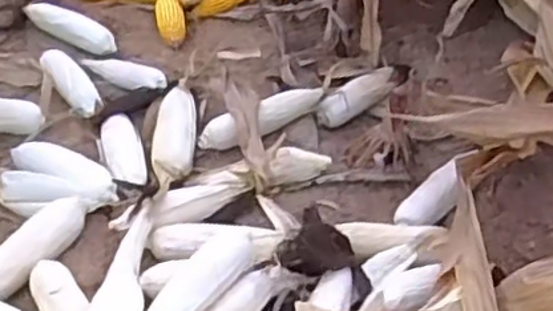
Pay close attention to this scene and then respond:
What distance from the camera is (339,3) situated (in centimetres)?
146.1

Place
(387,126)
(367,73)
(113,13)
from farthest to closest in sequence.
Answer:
(113,13) > (367,73) > (387,126)

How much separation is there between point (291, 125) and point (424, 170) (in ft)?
0.77

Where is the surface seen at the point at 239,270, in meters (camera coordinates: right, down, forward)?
(-0.044, 0.136, 0.971)

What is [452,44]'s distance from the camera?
4.977 feet

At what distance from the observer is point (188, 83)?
1.38m

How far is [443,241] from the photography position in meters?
1.09

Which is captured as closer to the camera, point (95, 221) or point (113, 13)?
point (95, 221)

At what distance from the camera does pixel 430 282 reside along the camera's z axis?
3.390ft

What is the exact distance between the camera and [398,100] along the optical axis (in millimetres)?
1223

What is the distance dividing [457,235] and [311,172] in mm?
257

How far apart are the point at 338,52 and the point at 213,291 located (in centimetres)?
66.4

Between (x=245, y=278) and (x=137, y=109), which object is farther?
(x=137, y=109)

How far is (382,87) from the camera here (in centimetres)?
139.5

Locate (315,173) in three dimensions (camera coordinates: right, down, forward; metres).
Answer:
(0.059, 0.027, 1.222)

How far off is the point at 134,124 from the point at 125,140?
0.173 feet

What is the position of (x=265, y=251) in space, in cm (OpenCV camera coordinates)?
(-1.4, 12.0, 102.0)

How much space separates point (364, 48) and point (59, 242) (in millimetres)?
662

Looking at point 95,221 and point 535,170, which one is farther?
point 535,170

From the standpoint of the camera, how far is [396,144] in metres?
1.25

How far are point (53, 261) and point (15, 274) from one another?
48mm

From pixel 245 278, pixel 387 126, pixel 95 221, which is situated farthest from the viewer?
pixel 387 126

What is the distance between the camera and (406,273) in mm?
1050
